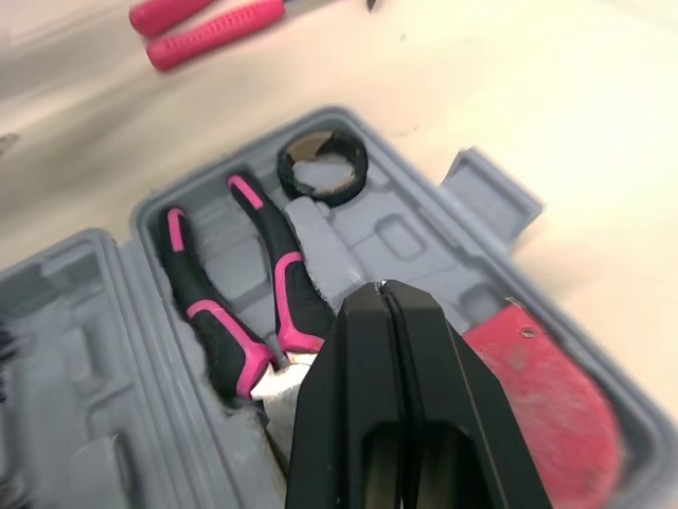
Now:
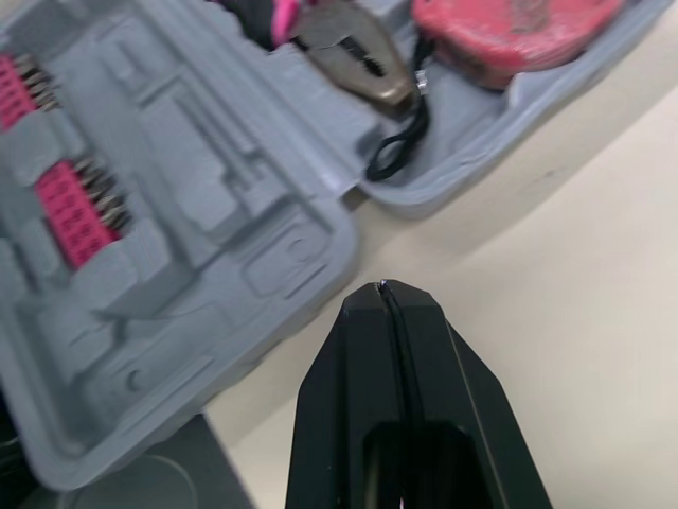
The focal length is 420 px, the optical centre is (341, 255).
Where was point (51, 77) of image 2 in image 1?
[11, 339]
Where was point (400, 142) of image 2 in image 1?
out of view
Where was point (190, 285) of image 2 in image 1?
out of view
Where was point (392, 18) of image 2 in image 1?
hidden
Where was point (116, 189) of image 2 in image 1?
out of view
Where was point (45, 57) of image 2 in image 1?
[14, 311]
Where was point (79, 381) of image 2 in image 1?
out of view
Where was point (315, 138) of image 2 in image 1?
out of view
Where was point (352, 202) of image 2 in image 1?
out of view
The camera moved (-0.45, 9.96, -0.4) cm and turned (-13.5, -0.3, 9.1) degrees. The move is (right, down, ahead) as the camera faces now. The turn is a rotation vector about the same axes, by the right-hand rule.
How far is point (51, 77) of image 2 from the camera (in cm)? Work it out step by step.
Same point in image 1: (11, 339)
Lens distortion: small
Corrected for the turn = (11, 339) rotated by (13.5, 0.3, -9.1) degrees = (34, 288)
Disparity in y = 288 − 77 = 211 px
Pixels from centre = 288 − 255 = 33 px
Depth = (focal length × move down − pixels from centre × move ahead) / disparity = (420 × 9.96 − 33 × (-0.4)) / 211 = (4183.2 − (-13.2)) / 211 = 4196.4 / 211 = 19.9 cm
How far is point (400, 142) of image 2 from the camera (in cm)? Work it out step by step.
Same point in image 1: out of view, so can't triangulate
Depth ≈ 13.8 cm
